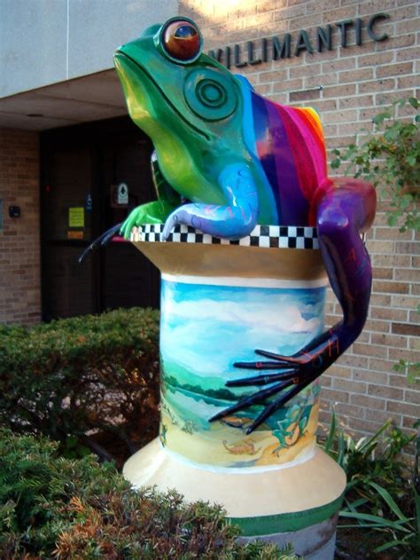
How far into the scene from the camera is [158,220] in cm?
230

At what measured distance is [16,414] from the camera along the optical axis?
3436mm

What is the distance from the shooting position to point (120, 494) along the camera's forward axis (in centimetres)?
167

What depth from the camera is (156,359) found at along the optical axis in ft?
13.1

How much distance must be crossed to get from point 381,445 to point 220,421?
2215mm

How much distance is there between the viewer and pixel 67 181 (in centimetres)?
900

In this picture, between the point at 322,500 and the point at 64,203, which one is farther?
the point at 64,203

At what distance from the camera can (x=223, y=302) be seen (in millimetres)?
2123

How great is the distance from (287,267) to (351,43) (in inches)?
98.8

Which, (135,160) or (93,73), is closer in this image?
(93,73)

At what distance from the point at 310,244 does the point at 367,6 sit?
2.53 metres

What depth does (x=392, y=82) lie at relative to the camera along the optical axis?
387 cm

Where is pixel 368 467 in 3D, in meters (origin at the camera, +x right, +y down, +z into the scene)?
(0.95, 1.12, 3.75)

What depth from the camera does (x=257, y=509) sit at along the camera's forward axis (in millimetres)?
2123

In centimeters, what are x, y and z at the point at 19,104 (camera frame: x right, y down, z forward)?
(-230, -212, 755)

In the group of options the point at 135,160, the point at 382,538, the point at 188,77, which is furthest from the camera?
the point at 135,160

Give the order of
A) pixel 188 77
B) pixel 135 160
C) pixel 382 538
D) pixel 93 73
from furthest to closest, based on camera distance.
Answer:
pixel 135 160
pixel 93 73
pixel 382 538
pixel 188 77

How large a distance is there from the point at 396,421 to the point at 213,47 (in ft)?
9.95

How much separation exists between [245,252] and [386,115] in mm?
1912

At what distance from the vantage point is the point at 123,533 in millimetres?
1463

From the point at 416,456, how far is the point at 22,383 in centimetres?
223

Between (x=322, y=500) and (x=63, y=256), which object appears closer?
(x=322, y=500)

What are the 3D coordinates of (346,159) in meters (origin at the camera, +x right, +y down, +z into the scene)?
(0.82, -0.73, 3.77)
